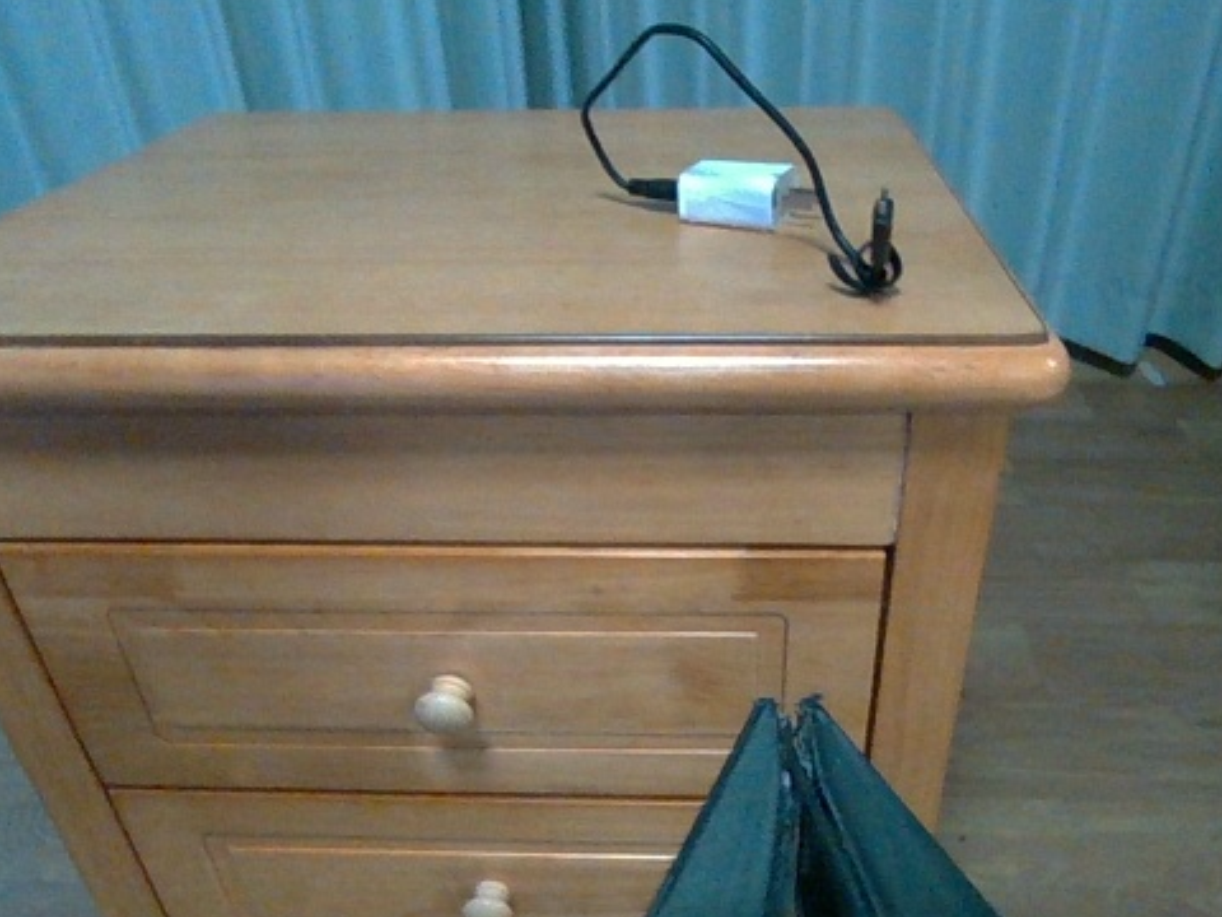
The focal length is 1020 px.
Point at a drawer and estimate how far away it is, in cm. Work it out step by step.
Pixel: (212, 668)
Opposite edges: (45, 666), (870, 674)
Size in pixels = sqrt((870 - 45)^2 + (674 - 666)^2) = 825 px
True size: about 36.7 cm
Distance = focal length * true size / size in pixels = 1020 * 36.7 / 825 = 45.4 cm
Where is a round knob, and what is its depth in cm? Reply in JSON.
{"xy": [490, 915], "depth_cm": 51.3}
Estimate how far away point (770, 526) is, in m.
0.40
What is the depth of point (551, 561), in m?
0.41
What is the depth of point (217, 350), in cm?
35.9
